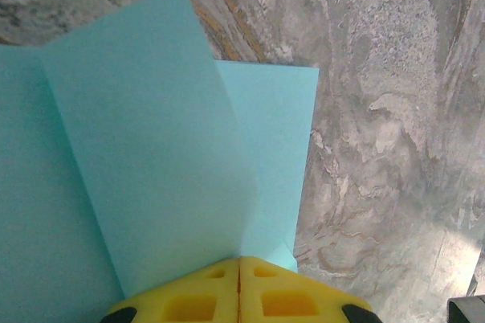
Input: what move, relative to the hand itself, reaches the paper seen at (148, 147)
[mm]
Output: 17 to the left, 47 up, 13 back
